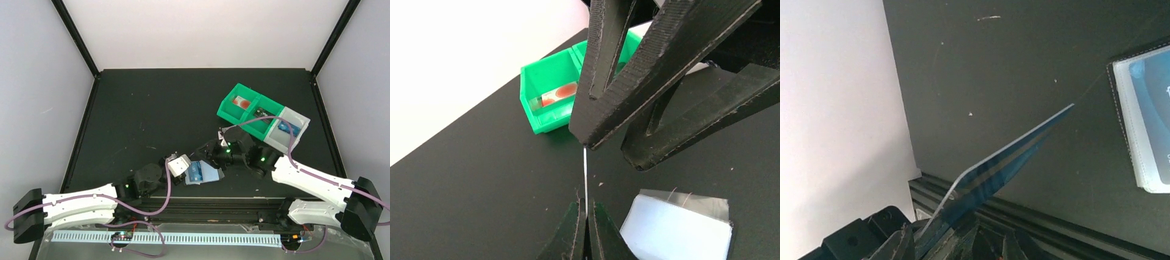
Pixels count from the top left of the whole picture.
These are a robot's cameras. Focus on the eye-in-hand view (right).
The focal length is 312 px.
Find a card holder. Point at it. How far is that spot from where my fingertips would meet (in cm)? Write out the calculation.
Where the fingertips would meet: at (959, 245), depth ≈ 9.6 cm
Card holder: at (1122, 116), depth ≈ 23.4 cm
Forward = object depth - fingertip depth = 23.4 - 9.6 = 13.8 cm
Right of the fingertips ≈ 12.8 cm
Down from the fingertips ≈ -4.9 cm
Distance = √(forward² + right² + down²) = √(13.8² + 12.8² + (-4.9)²) = 19.4 cm
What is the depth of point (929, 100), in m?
0.528
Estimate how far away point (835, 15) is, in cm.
62.9
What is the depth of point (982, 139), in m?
0.415
